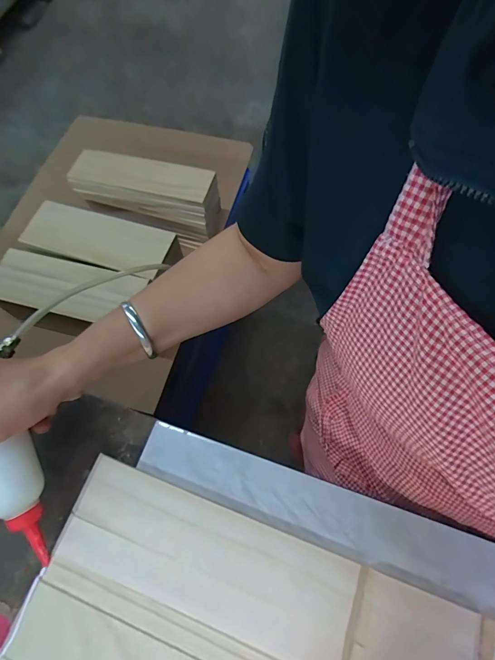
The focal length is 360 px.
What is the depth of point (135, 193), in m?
0.687
